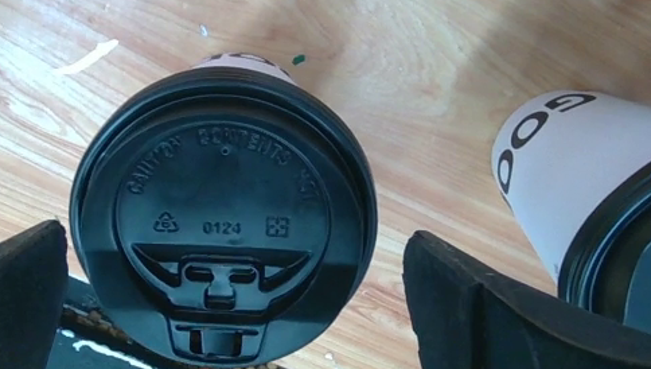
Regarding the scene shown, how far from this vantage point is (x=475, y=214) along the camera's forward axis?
11.77 inches

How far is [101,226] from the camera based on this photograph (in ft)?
0.500

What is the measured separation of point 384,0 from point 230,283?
148 mm

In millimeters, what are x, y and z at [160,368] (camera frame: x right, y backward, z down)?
(-94, -322, 104)

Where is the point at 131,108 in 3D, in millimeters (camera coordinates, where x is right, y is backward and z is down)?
(-52, -149, -20)

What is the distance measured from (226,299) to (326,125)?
5.8 centimetres

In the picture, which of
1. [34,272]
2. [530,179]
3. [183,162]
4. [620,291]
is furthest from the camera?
[530,179]

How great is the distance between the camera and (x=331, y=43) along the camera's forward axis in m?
0.256

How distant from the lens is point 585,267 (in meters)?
0.183

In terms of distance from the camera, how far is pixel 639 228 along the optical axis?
0.570ft

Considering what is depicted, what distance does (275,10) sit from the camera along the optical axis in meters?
0.248

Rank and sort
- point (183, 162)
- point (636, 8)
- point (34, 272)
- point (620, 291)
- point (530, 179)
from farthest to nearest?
point (636, 8)
point (530, 179)
point (620, 291)
point (183, 162)
point (34, 272)

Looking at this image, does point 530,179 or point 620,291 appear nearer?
point 620,291

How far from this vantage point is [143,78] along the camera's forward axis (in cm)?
25.3

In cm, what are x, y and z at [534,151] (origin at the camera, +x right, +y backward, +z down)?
(8.2, -24.1, -1.3)

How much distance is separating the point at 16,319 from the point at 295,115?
3.23 inches

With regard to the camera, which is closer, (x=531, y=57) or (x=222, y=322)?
(x=222, y=322)

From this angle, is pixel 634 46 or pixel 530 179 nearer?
pixel 530 179

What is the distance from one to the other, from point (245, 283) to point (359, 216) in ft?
0.125

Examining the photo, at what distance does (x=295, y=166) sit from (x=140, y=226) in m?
0.046

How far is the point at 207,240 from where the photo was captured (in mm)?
159

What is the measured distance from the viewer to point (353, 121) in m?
0.272
